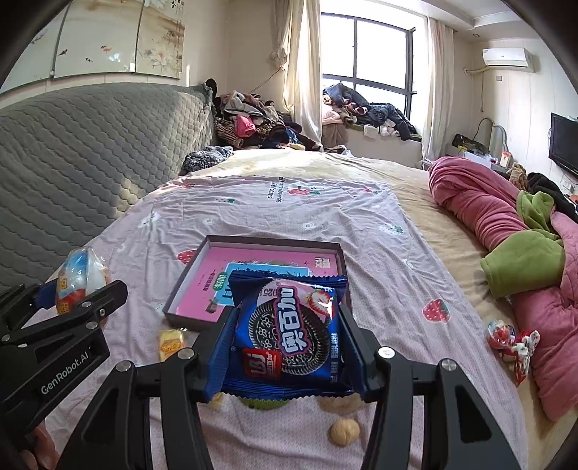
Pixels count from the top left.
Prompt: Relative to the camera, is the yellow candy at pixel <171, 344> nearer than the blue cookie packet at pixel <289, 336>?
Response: no

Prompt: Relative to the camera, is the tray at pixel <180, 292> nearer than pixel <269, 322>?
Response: no

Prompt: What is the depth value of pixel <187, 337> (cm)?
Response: ~31.3cm

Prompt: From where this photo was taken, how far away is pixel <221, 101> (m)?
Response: ~1.660m

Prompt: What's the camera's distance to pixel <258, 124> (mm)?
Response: ~1656mm

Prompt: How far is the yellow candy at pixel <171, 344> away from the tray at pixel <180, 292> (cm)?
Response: ~11.8cm

